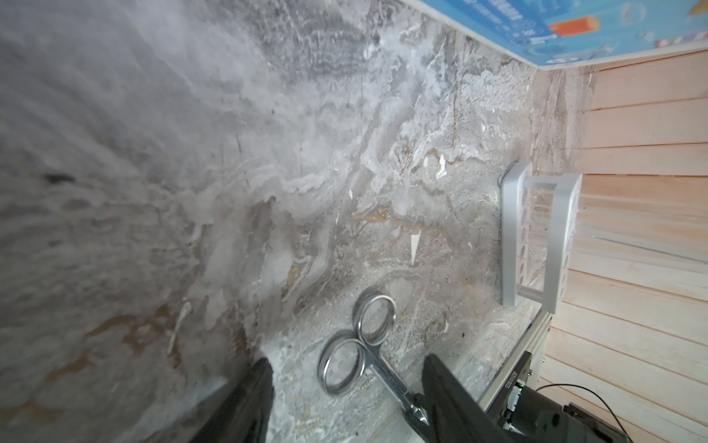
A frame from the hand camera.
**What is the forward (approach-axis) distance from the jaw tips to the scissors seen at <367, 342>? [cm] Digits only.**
3.4

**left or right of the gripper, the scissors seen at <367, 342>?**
right

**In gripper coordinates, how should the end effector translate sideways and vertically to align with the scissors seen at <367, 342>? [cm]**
right by 1.3, down by 2.6

